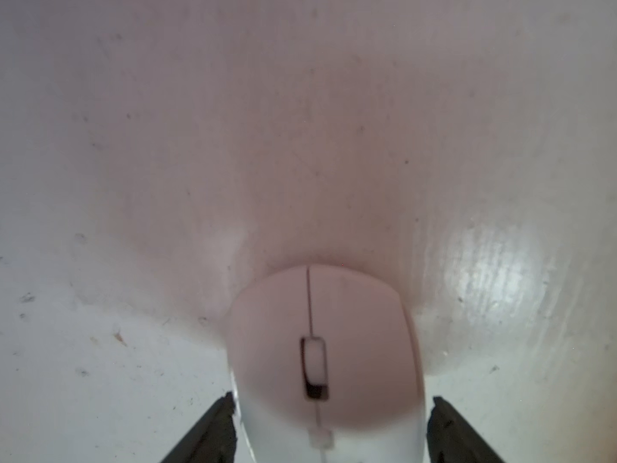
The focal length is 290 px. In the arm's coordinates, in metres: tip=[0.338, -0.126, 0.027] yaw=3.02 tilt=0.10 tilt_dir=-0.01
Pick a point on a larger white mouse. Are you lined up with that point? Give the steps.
Larger white mouse: at (322, 351)
Where the gripper would land: (330, 416)
Offset right in the image ≈ -0.002 m
Offset up in the image ≈ 0.030 m
Image right, in the arm's axes = (cos(yaw), sin(yaw)) = (cos(3.02), sin(3.02)) = (-0.993, 0.121)
Image up, in the arm's axes = (-sin(yaw), cos(yaw)) = (-0.121, -0.993)
Move = offset right × image right + offset up × image up = -0.002 × (-0.993, 0.121) + 0.030 × (-0.121, -0.993) = (-0.002, -0.030) m
Target = tip + move = (0.338, -0.126) + (-0.002, -0.030) = (0.336, -0.156) m
Length of the move = √((-0.002)² + (-0.030)²) = 0.030 m
Lined up (within 0.02 m)? 0.030 ≥ 0.02, so no
